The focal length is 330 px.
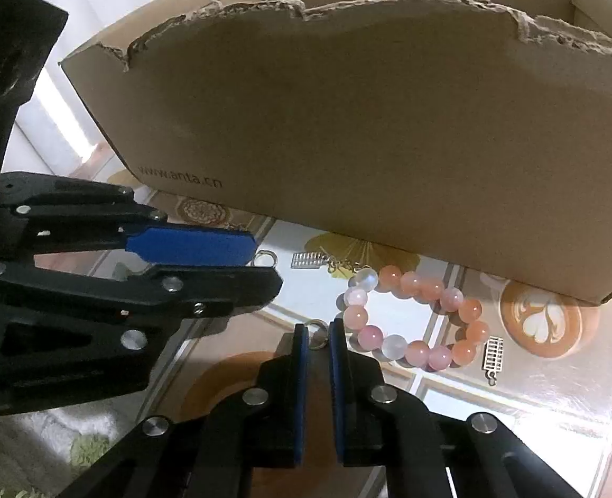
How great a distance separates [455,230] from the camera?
11.4cm

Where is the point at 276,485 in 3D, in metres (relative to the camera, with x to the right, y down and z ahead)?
(-0.012, 0.086, 0.096)

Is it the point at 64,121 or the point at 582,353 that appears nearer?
the point at 582,353

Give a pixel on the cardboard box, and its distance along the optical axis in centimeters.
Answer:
(399,142), 9.3 centimeters

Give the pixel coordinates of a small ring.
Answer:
(317, 336)

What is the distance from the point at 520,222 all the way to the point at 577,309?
6.1 centimetres

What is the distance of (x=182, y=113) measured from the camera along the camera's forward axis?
4.78 inches

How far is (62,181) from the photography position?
4.55 inches

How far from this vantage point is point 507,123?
69 mm

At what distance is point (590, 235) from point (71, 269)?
28.0 cm

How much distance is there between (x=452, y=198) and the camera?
0.102 meters

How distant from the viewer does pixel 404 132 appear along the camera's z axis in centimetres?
8.9

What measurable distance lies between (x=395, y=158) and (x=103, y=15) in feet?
4.600

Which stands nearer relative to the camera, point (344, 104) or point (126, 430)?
point (344, 104)

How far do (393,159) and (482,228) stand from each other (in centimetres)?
4.2

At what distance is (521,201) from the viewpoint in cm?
8.7

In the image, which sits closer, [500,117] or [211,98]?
[500,117]

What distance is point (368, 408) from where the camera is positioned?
74 millimetres

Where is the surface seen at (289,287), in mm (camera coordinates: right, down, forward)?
(-7, 17, 143)
